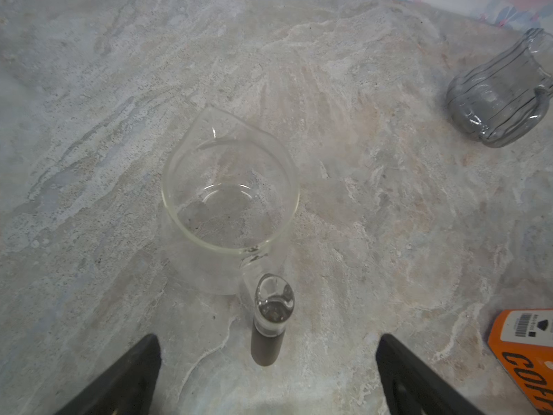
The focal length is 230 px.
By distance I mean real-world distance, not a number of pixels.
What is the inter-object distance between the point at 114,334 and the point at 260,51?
1.094 ft

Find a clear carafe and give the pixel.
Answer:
[228, 201]

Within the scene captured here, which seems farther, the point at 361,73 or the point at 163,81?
the point at 361,73

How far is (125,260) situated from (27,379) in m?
0.10

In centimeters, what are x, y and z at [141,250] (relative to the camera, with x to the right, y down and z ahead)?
(-12.3, 3.7, 20.8)

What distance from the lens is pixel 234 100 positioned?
27.8 centimetres

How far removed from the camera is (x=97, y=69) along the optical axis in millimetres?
252

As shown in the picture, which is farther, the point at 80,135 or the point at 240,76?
the point at 240,76

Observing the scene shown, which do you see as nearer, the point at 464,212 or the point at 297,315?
the point at 297,315

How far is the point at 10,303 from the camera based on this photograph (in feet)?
0.58

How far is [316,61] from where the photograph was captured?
0.33 m

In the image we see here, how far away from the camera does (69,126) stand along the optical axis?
227 millimetres

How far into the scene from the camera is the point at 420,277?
0.858 feet

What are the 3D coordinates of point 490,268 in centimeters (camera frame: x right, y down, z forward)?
(26.0, 6.9, 28.6)

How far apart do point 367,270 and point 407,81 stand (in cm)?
28.0

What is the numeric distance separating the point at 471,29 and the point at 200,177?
0.54 meters

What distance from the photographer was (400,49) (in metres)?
0.37

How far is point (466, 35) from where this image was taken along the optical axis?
16.72 inches
